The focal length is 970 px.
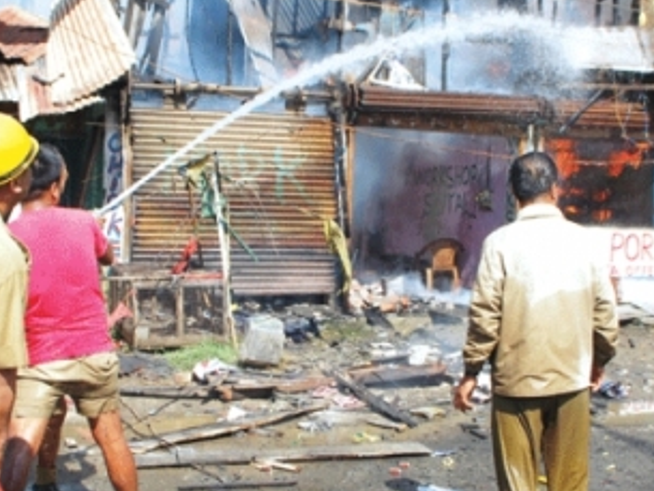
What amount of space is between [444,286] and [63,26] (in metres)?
6.58

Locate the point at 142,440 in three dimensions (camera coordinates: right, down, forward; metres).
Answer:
(-1.25, 1.34, 6.98)

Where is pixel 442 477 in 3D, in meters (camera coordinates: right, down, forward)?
(0.76, 1.51, 6.37)

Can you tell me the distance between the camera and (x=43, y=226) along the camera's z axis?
4.99 m

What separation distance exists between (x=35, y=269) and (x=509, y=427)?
7.83ft

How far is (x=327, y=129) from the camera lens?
12920mm

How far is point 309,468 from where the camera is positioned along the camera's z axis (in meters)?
6.49

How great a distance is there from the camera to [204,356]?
9814mm

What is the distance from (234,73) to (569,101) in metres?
5.48

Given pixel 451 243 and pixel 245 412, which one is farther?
pixel 451 243

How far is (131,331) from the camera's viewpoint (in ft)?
32.4

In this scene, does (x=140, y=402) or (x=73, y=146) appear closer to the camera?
(x=140, y=402)

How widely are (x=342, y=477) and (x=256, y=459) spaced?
0.61 m

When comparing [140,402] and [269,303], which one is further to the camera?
[269,303]

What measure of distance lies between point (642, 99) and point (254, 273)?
617 cm

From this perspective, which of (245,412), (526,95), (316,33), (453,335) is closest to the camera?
(245,412)

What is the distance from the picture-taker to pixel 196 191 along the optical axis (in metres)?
12.3

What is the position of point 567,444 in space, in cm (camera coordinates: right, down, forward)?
(110, 92, 441)

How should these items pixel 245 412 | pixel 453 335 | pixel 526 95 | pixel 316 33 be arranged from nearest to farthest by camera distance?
pixel 245 412 → pixel 453 335 → pixel 526 95 → pixel 316 33

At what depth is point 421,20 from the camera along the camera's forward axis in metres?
14.9

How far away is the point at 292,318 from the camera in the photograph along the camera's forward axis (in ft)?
38.2

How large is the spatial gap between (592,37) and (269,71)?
484cm

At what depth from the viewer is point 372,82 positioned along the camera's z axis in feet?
43.8
